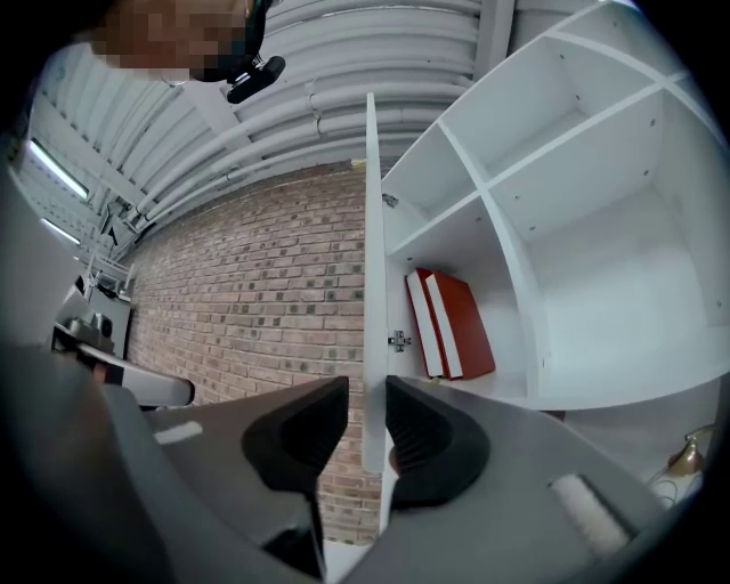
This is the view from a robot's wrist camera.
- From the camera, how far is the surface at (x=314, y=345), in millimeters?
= 654
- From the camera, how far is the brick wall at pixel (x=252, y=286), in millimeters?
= 786
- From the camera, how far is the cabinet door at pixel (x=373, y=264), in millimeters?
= 125
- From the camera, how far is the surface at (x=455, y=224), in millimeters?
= 308
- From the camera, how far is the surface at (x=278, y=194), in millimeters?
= 1008
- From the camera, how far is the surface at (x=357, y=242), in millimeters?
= 785
